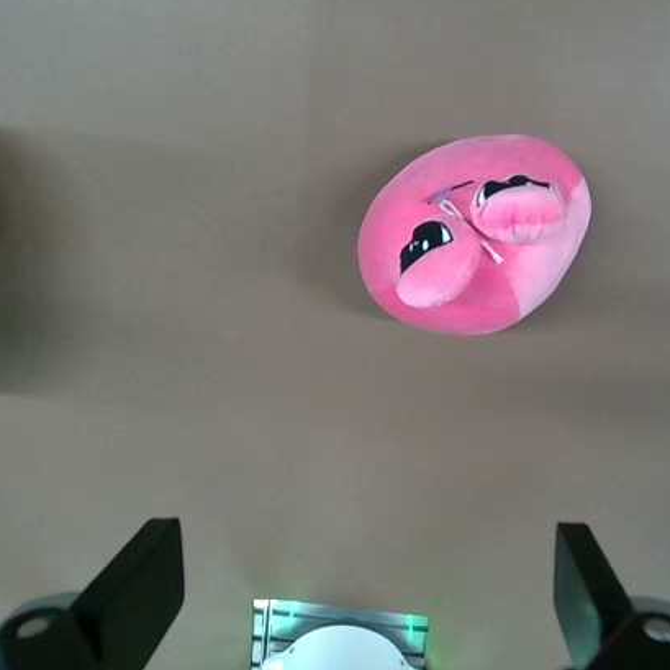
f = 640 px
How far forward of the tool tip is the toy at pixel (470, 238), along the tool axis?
The toy at pixel (470, 238): 232 mm.
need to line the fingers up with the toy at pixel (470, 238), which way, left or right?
That's right.
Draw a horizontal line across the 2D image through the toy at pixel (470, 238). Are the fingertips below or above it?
In the 2D image, the fingertips are below the toy at pixel (470, 238).
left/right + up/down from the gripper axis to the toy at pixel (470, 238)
The gripper should go 45 mm to the right and 75 mm up.
